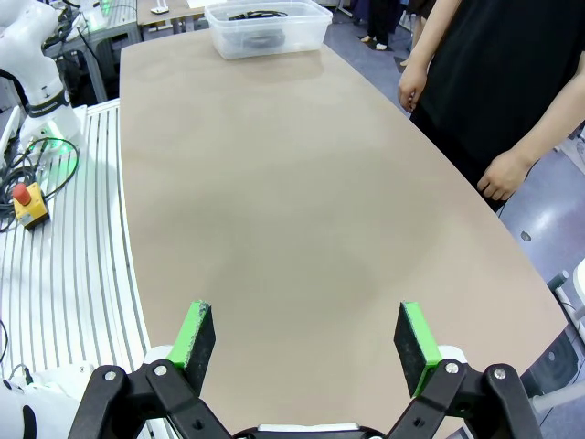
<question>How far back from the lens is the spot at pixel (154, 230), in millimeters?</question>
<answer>The depth is 458 mm.</answer>
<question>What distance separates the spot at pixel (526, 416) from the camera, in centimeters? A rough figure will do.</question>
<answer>I'd estimate 7 cm.</answer>
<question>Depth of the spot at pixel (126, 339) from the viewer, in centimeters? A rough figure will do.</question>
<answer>The camera is 50 cm from the spot at pixel (126, 339).</answer>
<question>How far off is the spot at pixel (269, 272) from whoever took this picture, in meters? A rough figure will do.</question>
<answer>0.43 m or so.</answer>
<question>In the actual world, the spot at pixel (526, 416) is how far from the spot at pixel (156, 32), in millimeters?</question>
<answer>It's about 3296 mm.</answer>
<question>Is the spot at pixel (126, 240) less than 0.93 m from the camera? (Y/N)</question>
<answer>Y</answer>
